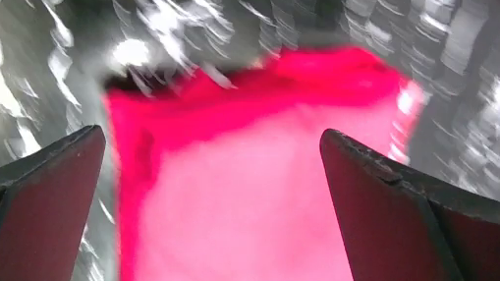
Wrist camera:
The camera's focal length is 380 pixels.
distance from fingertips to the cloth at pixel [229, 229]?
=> 158 mm
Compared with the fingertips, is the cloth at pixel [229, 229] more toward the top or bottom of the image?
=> bottom
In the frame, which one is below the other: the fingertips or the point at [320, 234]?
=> the point at [320, 234]
